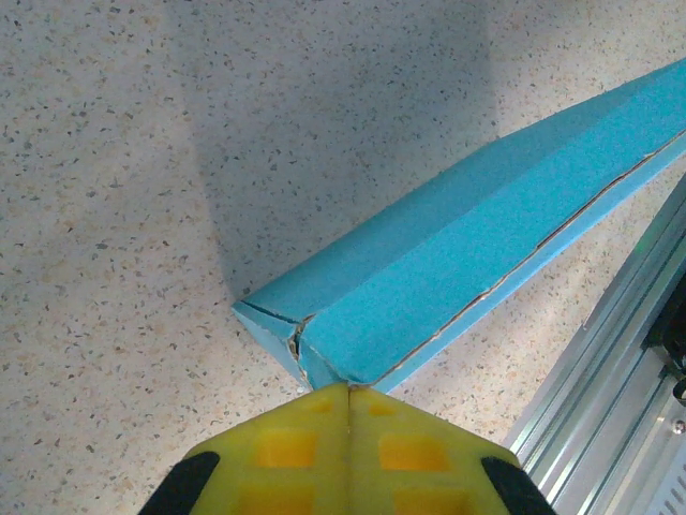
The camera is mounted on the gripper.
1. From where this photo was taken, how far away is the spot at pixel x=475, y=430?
approx. 26.8 cm
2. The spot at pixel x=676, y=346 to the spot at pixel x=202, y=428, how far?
approx. 35.4 cm
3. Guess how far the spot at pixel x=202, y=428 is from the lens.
approx. 21.4 cm
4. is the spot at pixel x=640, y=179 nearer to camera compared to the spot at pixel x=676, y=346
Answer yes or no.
yes
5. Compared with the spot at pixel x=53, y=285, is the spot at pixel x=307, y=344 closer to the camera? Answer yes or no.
yes
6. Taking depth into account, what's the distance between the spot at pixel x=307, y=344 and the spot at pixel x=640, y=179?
approx. 11.9 cm
